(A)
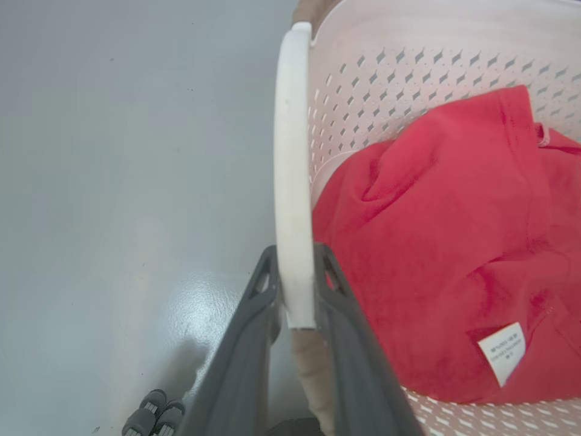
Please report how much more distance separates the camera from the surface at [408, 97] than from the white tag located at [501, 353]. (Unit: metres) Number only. 0.05
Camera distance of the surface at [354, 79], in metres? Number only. 0.18
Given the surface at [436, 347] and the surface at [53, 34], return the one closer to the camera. surface at [436, 347]
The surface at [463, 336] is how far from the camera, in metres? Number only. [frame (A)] 0.16
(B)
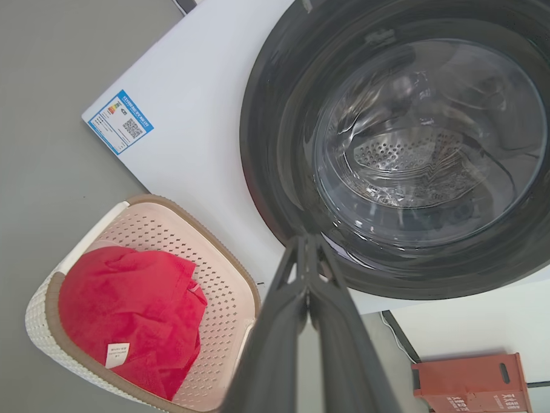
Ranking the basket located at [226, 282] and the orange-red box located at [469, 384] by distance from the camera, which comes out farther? orange-red box
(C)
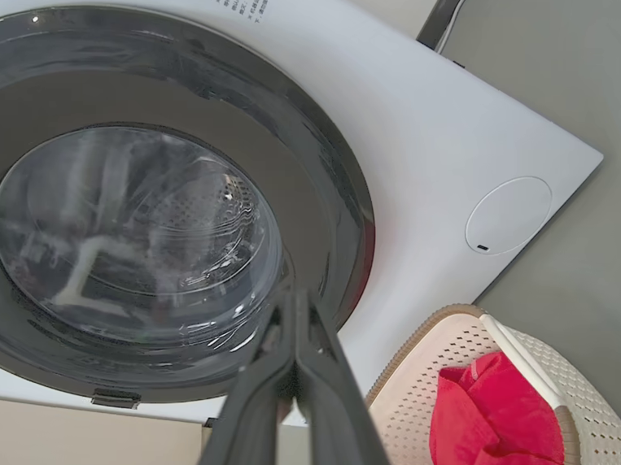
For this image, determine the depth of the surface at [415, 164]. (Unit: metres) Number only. 0.40
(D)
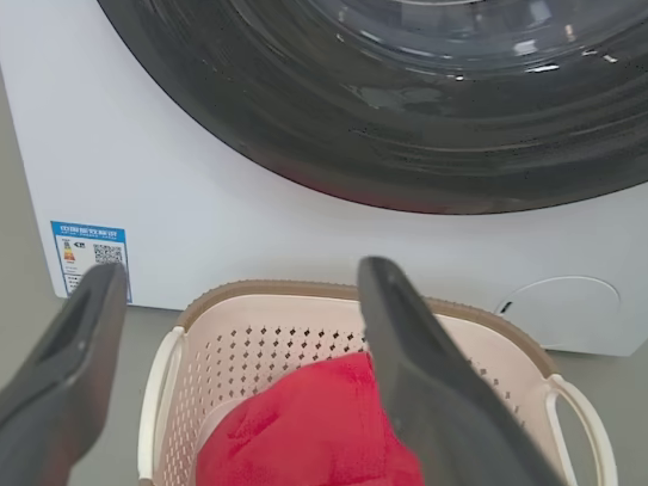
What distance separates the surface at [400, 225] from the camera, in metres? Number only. 0.51
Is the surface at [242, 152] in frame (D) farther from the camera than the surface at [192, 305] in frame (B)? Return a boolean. false
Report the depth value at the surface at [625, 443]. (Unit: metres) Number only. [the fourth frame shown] 0.61
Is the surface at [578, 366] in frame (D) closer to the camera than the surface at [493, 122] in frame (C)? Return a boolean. false
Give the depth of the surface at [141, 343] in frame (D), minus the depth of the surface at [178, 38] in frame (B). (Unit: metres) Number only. 0.20
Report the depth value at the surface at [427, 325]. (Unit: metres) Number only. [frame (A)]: 0.16
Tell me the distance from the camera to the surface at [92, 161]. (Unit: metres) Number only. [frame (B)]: 0.55
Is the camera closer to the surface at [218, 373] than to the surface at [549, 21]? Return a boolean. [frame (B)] false
